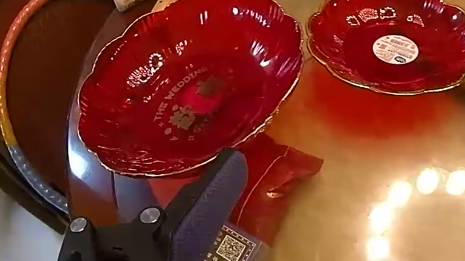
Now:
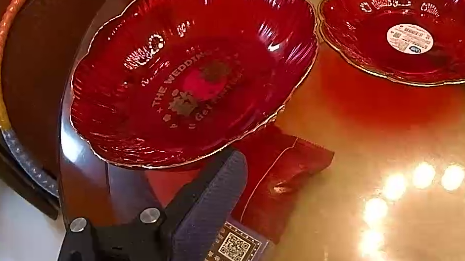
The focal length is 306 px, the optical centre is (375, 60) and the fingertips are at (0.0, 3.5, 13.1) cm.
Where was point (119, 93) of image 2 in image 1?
[123, 109]
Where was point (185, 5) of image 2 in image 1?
[182, 25]
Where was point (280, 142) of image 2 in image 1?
[273, 150]
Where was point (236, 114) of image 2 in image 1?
[231, 126]
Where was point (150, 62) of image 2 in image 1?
[151, 79]
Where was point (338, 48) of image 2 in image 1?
[324, 61]
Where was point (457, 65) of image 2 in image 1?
[440, 74]
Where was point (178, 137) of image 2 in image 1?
[178, 148]
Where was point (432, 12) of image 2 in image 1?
[417, 22]
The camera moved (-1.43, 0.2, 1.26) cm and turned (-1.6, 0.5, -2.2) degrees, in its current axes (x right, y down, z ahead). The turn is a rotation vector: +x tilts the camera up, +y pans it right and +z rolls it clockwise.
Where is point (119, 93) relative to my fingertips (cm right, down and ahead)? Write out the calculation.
Match in image 1: (123, 109)
Lens distortion: too large to triangulate
Depth by eye ≈ 18.0 cm
Right of the camera ≈ -20.5 cm
Down from the camera ≈ 2.6 cm
From the fingertips = (right, down, depth) - fingertips = (-20.5, 2.6, 18.0) - (0.0, 3.5, 13.1) = (-20.5, -0.9, 4.9) cm
Between the fingers? no
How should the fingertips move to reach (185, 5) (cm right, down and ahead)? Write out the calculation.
Match in image 1: (182, 25)
Lens distortion: too large to triangulate
Depth by eye ≈ 23.5 cm
Right of the camera ≈ -17.1 cm
Down from the camera ≈ -5.0 cm
From the fingertips = (right, down, depth) - fingertips = (-17.1, -5.0, 23.5) - (0.0, 3.5, 13.1) = (-17.1, -8.5, 10.4) cm
Between the fingers? no
